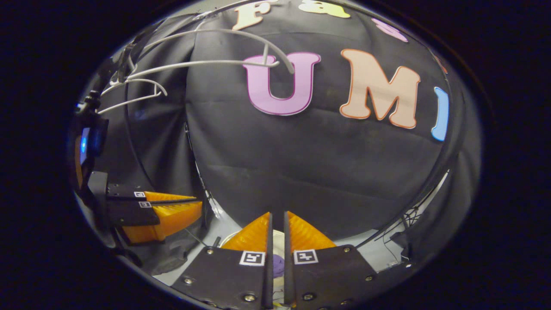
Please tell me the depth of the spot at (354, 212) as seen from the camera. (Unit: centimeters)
59.9 cm
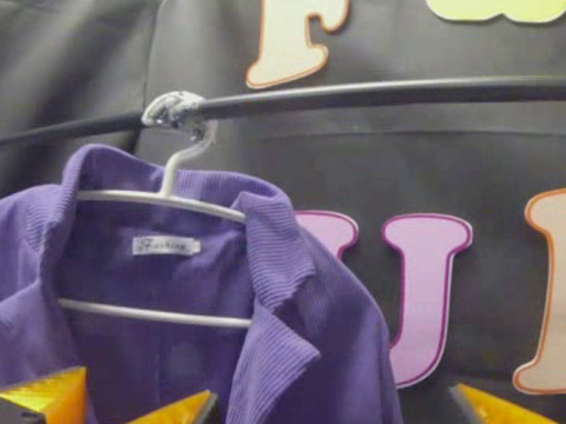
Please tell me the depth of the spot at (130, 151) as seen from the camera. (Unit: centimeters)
83.7 cm
